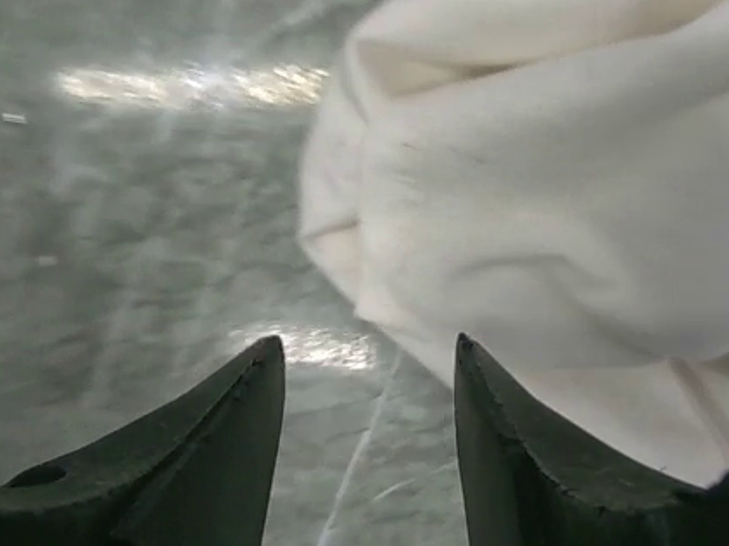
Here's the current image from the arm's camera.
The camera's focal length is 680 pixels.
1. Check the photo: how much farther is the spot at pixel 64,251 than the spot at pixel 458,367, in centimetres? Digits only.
12.9
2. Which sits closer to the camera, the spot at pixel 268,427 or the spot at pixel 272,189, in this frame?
spot at pixel 268,427
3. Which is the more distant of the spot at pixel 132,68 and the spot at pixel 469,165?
spot at pixel 132,68
